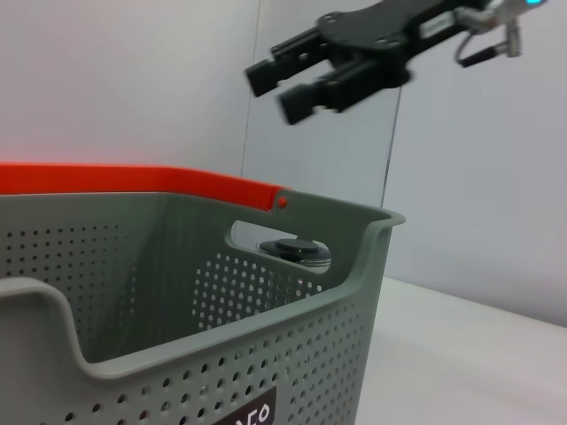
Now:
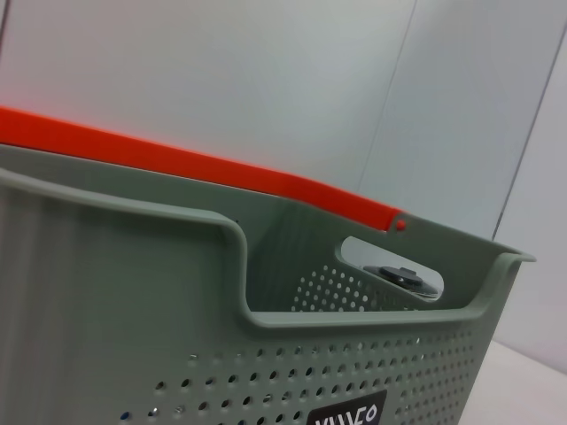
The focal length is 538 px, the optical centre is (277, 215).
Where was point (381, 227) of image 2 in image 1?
[265, 207]
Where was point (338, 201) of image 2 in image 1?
[219, 187]
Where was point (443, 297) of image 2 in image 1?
[331, 266]
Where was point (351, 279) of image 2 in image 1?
[245, 263]
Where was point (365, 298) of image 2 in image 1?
[261, 280]
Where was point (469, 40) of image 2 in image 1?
out of view
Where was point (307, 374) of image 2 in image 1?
[183, 401]
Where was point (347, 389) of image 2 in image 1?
[232, 400]
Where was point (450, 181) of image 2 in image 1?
[333, 139]
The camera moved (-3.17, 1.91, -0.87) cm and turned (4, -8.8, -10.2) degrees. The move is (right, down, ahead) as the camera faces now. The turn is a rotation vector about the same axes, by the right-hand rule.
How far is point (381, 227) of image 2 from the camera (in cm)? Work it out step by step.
Same point in image 1: (265, 207)
Lens distortion: small
Corrected for the turn = (265, 207) rotated by (-4, 8.8, 10.2) degrees = (346, 250)
Shift in x = 346 - 381 = -35 px
Pixels from centre = 346 - 277 = 69 px
Depth = (focal length · move right - pixels from centre · move ahead) / shift = (538 · (-3.17) - 69 · (-0.87)) / (-35) = (-1705.46 - (-60.03)) / (-35) = -1645.43 / (-35) = 47.0 cm
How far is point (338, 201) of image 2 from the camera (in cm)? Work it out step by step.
Same point in image 1: (219, 187)
Lens distortion: small
Corrected for the turn = (219, 187) rotated by (-4, 8.8, 10.2) degrees = (304, 222)
Shift in x = 304 - 338 = -34 px
Pixels from centre = 304 - 277 = 27 px
Depth = (focal length · move right - pixels from centre · move ahead) / shift = (538 · (-3.17) - 27 · (-0.87)) / (-34) = (-1705.46 - (-23.49)) / (-34) = -1681.97 / (-34) = 49.5 cm
